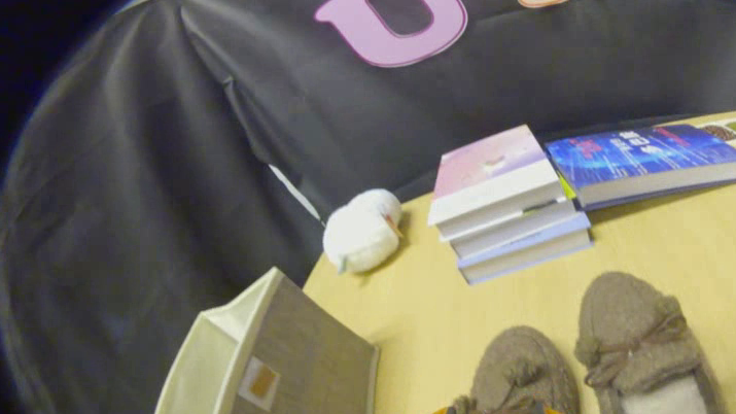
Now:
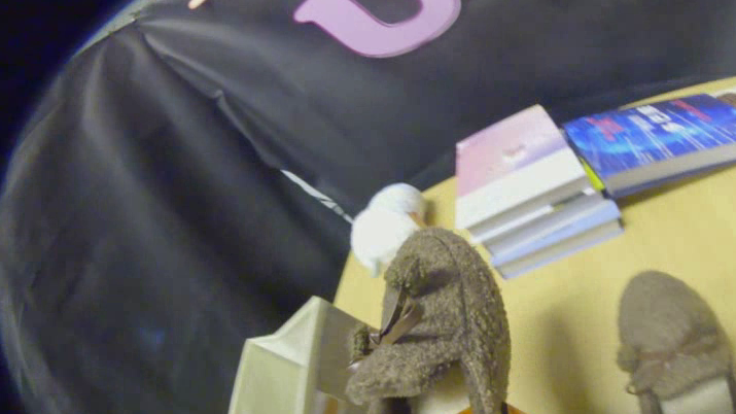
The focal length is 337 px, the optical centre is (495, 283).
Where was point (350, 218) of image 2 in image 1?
[325, 221]
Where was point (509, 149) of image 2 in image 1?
[490, 160]
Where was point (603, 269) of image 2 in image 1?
[569, 277]
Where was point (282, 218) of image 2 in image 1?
[260, 212]
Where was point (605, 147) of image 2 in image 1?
[583, 163]
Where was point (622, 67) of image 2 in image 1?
[612, 99]
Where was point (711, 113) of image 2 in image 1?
[691, 140]
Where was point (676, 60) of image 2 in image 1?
[666, 96]
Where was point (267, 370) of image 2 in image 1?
[209, 344]
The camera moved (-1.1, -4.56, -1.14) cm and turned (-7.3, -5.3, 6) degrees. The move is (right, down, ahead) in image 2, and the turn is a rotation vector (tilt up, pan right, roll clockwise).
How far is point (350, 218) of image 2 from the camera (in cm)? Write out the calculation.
Match in image 1: (325, 221)
Lens distortion: too large to triangulate
Estimated depth ≈ 88.1 cm
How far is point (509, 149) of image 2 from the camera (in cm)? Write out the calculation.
Match in image 1: (490, 160)
Lens distortion: too large to triangulate
Estimated depth ≈ 43.8 cm
